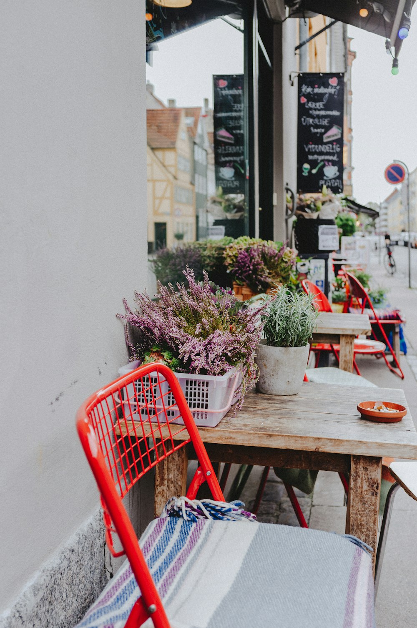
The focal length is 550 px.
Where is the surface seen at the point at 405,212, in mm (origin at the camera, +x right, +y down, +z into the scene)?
(6330, -3242, 17625)

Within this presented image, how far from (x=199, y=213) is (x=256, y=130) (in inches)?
56.4

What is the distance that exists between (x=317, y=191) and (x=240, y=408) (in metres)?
5.93

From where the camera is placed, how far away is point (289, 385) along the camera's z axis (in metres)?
2.27

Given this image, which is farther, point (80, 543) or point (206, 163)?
point (206, 163)

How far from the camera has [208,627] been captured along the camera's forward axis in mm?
1176

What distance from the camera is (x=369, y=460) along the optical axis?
5.90 ft

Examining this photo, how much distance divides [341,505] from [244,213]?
8.71ft

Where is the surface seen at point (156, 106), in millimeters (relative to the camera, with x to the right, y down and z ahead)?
(-300, -1190, 3152)

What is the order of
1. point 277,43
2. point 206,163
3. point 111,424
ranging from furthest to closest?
point 277,43
point 206,163
point 111,424

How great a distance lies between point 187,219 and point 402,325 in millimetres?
4800

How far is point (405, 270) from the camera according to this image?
74.4 feet

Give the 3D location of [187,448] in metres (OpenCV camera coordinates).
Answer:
(-0.08, 0.50, 2.04)

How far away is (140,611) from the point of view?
1.13 meters

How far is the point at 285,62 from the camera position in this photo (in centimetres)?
642

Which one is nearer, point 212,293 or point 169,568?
point 169,568

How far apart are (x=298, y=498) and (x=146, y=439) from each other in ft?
6.12

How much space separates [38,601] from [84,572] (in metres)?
0.30

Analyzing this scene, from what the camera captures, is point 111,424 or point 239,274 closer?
point 111,424

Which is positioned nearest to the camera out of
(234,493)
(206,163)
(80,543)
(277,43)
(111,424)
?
(111,424)

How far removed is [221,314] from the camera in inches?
81.8

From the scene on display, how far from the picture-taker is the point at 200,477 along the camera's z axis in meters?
1.73

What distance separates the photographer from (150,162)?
3.00 m
